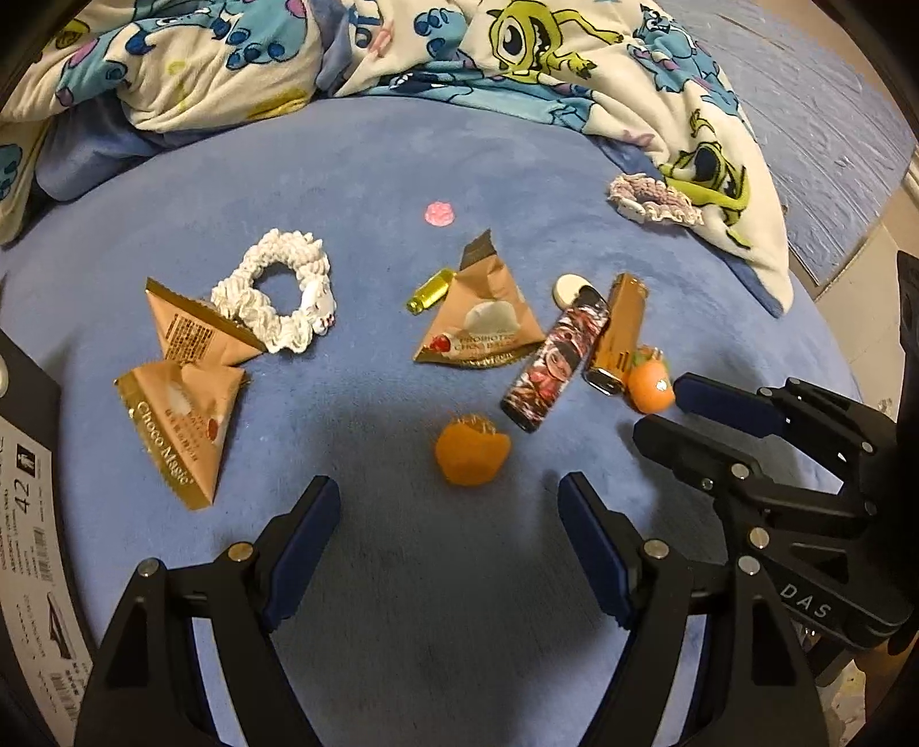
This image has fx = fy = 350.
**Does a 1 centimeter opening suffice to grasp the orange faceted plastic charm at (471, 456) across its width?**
nope

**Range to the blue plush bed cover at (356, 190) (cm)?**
20 centimeters from the camera.

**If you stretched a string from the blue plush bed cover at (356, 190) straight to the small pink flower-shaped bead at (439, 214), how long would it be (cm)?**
Best guess: 6 centimeters.

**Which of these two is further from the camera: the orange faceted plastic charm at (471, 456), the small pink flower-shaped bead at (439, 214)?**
The small pink flower-shaped bead is farther.

